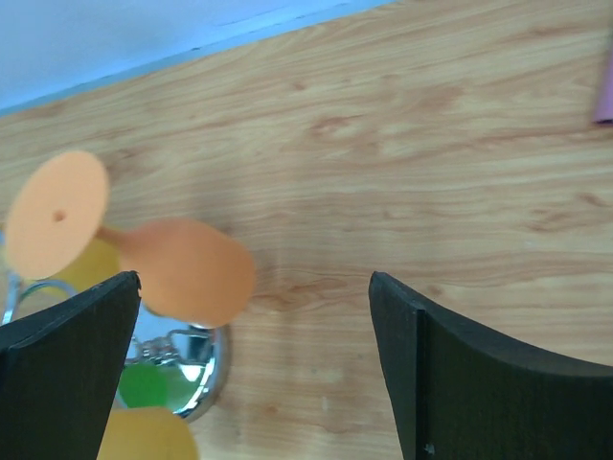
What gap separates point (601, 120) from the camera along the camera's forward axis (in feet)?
1.165

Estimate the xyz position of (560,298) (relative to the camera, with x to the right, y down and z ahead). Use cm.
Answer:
(19.5, 5.3, 33.4)

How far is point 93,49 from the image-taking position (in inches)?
23.35

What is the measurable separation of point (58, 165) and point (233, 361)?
0.258 metres

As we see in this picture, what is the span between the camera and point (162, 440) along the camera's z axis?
0.258 meters

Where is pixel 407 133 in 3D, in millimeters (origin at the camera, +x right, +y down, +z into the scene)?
(99, -96, 420)

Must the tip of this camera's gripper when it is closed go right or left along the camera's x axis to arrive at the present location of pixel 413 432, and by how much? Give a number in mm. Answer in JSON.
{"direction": "right", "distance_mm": 46}

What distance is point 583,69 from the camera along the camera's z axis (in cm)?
38.3

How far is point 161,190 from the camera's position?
0.509m

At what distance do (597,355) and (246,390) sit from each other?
0.285 metres

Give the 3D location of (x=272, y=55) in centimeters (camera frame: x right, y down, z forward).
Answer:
(-4.4, -22.0, 51.5)

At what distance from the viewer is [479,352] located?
7.8cm

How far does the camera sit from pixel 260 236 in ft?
1.445

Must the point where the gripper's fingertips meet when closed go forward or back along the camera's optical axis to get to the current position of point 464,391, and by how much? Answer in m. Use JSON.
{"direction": "back", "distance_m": 0.069}

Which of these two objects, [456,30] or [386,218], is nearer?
[386,218]

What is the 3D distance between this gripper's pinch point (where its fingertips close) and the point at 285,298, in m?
0.265

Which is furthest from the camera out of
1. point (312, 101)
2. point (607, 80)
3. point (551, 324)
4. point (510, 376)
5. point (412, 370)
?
point (312, 101)

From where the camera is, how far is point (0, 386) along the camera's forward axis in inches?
2.68

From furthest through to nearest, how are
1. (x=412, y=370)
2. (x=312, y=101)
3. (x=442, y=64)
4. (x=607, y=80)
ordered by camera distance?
(x=312, y=101) → (x=442, y=64) → (x=607, y=80) → (x=412, y=370)

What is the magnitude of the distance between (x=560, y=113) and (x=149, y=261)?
0.365 metres

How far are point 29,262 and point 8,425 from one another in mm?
162

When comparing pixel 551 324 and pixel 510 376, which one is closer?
pixel 510 376

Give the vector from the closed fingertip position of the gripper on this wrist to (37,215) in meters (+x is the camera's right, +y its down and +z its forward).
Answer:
(-0.128, -0.027, 0.065)

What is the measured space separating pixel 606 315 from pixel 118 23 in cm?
63.7

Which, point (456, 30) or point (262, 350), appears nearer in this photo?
point (262, 350)

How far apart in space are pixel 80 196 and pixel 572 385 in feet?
0.716

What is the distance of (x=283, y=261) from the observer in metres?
0.421
